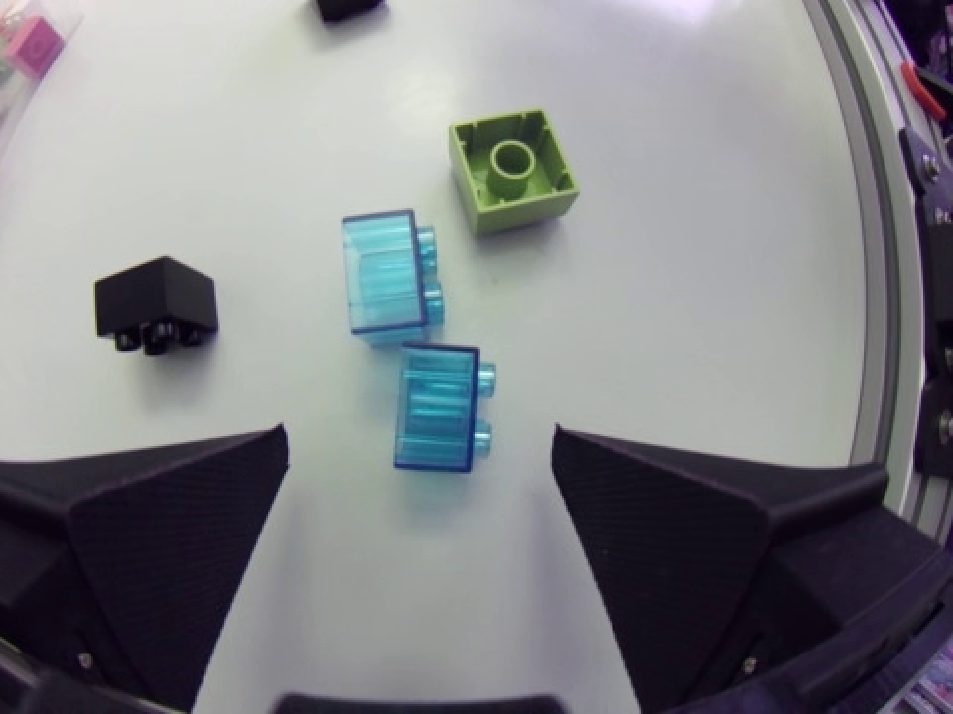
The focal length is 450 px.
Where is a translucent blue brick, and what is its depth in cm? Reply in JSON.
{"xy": [447, 377], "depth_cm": 11.2}
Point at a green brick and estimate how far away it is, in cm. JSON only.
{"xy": [513, 177], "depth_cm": 12.4}
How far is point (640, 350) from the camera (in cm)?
13.6
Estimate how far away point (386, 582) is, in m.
0.130
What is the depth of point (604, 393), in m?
0.135
